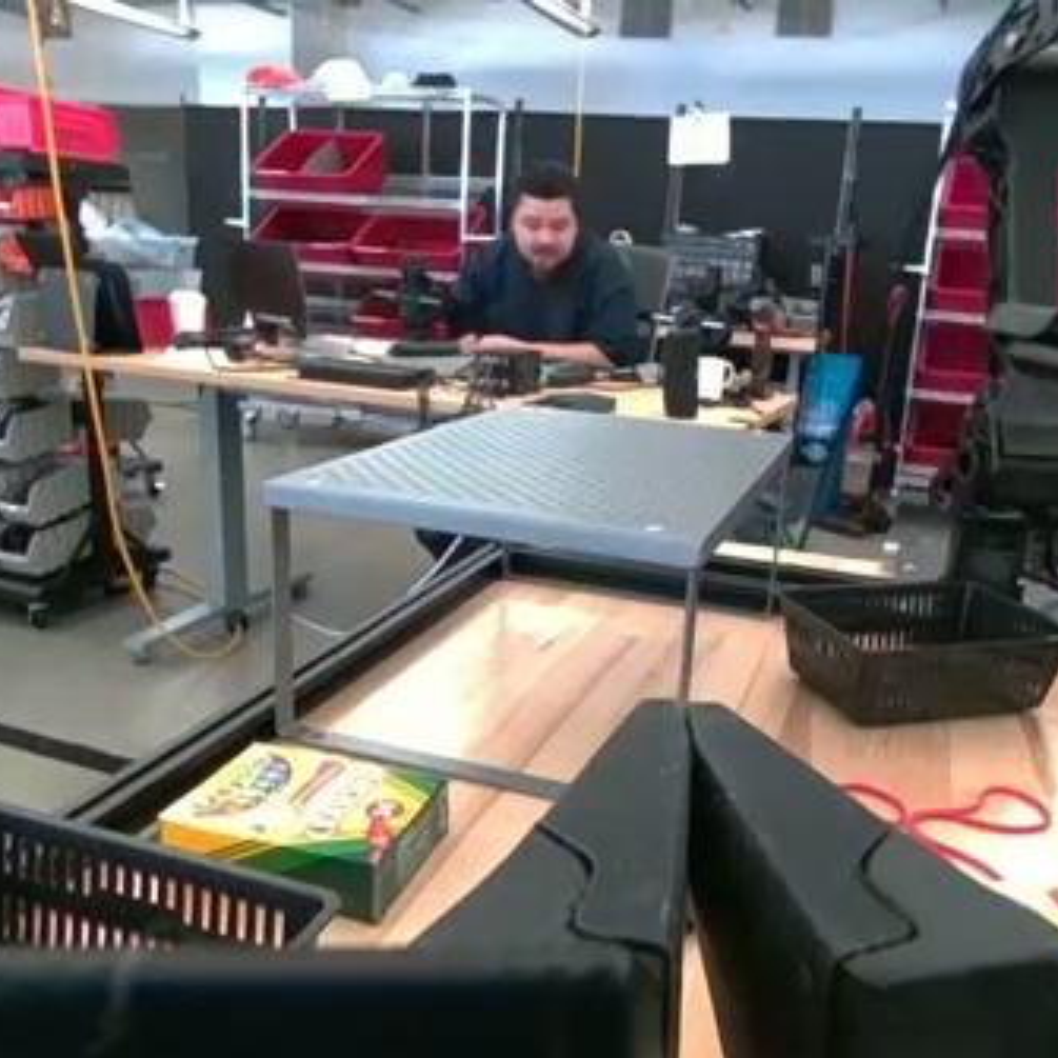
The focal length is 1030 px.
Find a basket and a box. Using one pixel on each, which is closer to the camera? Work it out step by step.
Basket: pixel (876, 664), depth: about 57.9 cm
Box: pixel (307, 816), depth: about 41.4 cm
Compare the depths: 41.4 < 57.9
Answer: box
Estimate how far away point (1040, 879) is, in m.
0.449
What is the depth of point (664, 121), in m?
4.080
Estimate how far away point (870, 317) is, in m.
3.810
